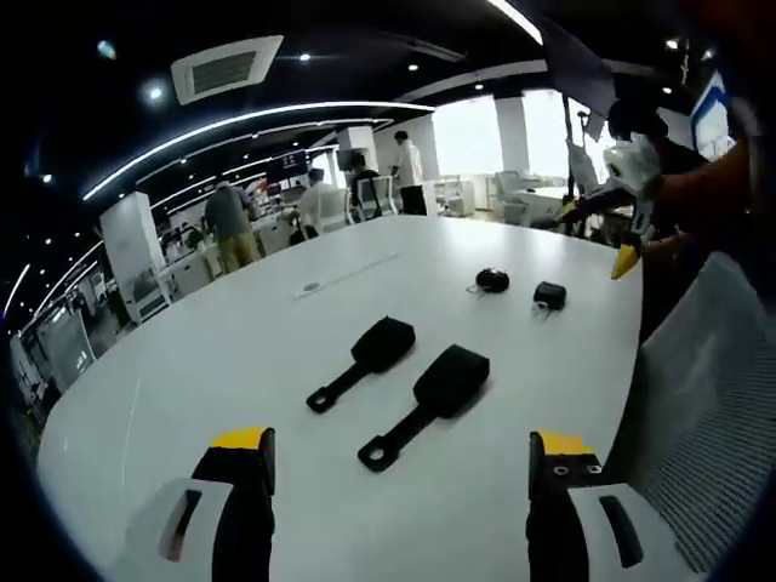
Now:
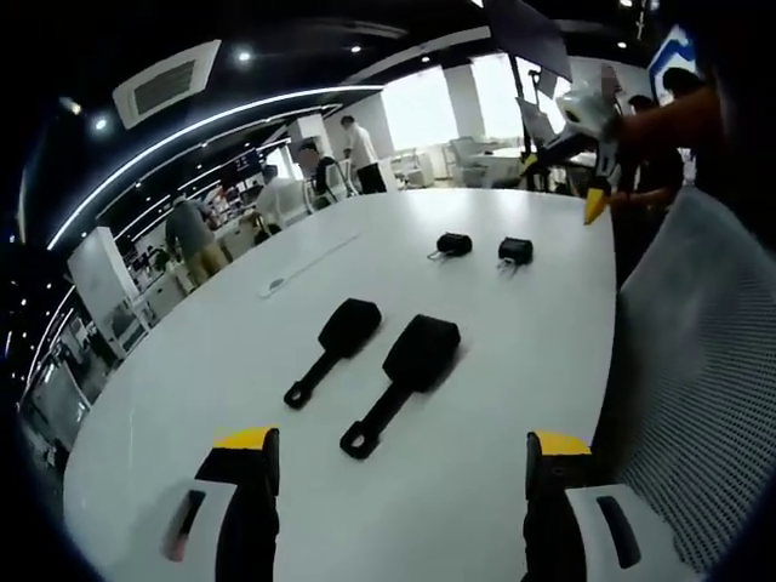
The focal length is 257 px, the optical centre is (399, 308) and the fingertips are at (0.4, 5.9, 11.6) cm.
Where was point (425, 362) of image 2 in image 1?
[453, 391]
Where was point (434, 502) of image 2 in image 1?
[440, 519]
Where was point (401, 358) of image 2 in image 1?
[432, 383]
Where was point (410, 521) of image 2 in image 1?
[414, 534]
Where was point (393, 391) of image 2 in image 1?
[418, 412]
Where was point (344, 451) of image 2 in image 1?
[362, 462]
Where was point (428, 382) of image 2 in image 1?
[453, 410]
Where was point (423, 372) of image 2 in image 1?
[450, 400]
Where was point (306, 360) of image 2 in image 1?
[335, 368]
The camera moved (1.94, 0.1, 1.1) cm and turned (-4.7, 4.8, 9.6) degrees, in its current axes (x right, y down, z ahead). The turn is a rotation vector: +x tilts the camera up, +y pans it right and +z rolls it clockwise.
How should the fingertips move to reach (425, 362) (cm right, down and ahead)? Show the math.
In image 1: (453, 391)
Lens distortion: too large to triangulate
Depth ≈ 22.1 cm
Right of the camera = (x - centre x) × depth / focal length = (425 - 399) × 22.1 / 257 = 2.2 cm
Down from the camera = (y - centre y) × depth / focal length = (362 - 308) × 22.1 / 257 = 4.6 cm
Offset = (right, down, depth) - fingertips = (2.2, 4.6, 22.1) - (0.4, 5.9, 11.6) = (1.8, -1.3, 10.5) cm
Between the fingers? no
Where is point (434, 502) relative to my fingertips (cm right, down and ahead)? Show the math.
In image 1: (440, 519)
Lens distortion: too large to triangulate
Depth ≈ 14.5 cm
Right of the camera ≈ 2.5 cm
Down from the camera ≈ 13.9 cm
Offset = (right, down, depth) - fingertips = (2.5, 13.9, 14.5) - (0.4, 5.9, 11.6) = (2.1, 8.0, 2.9) cm
Between the fingers? no
